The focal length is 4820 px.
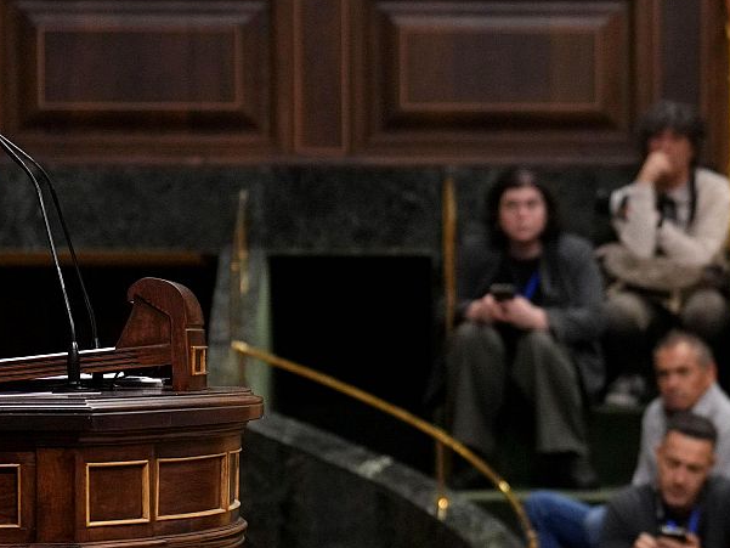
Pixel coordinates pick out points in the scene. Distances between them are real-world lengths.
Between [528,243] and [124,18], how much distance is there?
6.95 feet

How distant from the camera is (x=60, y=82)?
13473 mm

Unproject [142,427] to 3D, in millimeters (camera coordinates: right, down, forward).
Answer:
(-215, 148, 4683)

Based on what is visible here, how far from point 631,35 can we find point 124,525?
8.98 m

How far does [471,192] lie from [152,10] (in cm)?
103

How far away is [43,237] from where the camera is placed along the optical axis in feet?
44.5

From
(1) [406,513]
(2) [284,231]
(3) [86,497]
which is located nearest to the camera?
(3) [86,497]

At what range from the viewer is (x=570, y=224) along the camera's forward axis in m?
13.3

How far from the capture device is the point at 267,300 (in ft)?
44.9

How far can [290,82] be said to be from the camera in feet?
44.4

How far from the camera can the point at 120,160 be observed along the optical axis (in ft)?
43.9

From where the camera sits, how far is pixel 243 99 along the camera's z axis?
533 inches

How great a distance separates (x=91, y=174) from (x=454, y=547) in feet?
11.4

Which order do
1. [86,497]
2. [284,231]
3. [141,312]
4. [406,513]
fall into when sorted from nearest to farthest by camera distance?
[86,497]
[141,312]
[406,513]
[284,231]

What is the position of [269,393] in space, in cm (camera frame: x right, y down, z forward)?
(-26, 32, 1289)

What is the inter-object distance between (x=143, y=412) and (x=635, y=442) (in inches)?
279

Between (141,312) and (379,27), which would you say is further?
(379,27)

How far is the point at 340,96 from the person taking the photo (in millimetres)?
13565

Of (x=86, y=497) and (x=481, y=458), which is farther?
(x=481, y=458)

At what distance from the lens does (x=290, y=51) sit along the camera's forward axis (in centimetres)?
1355

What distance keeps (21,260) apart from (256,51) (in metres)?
0.91

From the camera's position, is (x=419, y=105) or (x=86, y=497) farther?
(x=419, y=105)

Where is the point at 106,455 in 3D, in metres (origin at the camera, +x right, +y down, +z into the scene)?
(-0.25, 0.17, 4.63)
